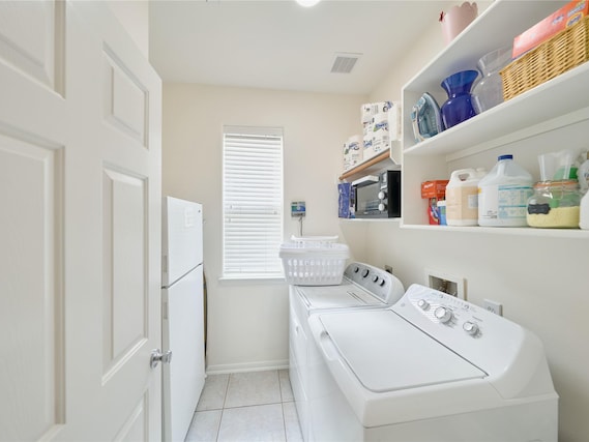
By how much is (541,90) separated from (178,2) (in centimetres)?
184

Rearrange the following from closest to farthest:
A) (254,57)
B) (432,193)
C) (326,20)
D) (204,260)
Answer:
(432,193) → (326,20) → (254,57) → (204,260)

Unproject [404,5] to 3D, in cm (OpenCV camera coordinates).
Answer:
(66, -131, 151)

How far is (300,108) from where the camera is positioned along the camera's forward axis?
2.43 meters

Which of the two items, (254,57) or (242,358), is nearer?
(254,57)

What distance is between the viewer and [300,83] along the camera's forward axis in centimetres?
228

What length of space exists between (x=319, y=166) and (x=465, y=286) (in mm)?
1586

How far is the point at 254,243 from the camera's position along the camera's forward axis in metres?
2.40

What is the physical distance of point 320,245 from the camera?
2.22 m

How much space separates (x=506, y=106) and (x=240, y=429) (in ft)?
7.44

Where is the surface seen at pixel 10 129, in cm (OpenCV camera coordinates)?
(-48, -15, 40)

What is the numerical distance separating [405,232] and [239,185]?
1.52 meters

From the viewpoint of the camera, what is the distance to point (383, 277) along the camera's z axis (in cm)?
172

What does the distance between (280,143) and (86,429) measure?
227 cm

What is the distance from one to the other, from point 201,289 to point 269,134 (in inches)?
60.9

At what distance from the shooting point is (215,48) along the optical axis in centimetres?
184

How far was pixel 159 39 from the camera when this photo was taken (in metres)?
1.75

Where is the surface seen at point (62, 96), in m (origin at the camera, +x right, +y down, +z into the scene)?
(-0.49, -0.26, 0.51)

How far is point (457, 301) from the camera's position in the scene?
115 centimetres

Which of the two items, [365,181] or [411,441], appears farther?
[365,181]

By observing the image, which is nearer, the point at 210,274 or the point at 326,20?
the point at 326,20

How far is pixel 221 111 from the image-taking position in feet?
7.62

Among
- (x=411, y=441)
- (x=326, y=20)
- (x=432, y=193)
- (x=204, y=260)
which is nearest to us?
(x=411, y=441)
